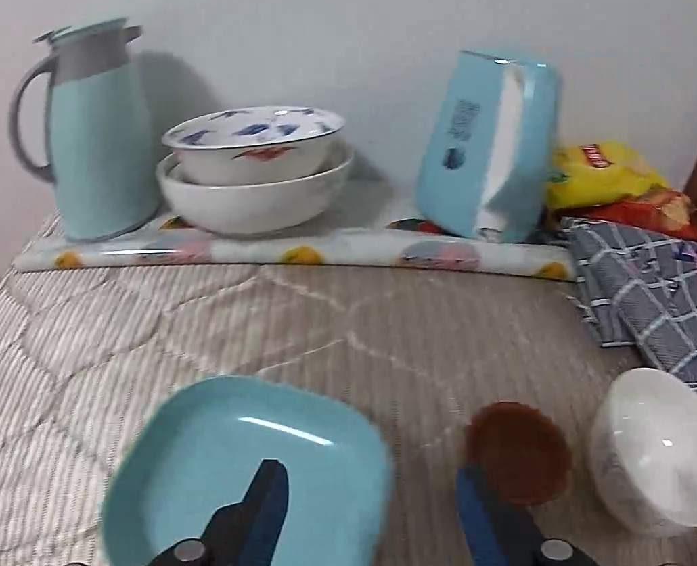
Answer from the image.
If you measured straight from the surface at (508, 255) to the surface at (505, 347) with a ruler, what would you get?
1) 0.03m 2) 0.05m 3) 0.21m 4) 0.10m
4
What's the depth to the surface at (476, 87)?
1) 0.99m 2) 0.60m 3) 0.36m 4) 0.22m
3
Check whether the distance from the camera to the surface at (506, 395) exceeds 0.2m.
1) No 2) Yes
2
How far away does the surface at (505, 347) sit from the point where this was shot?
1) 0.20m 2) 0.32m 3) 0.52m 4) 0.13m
2
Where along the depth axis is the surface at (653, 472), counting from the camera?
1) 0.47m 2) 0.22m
2
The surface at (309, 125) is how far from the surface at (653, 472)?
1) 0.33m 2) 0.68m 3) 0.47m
3
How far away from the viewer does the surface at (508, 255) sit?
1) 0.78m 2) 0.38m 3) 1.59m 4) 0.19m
2
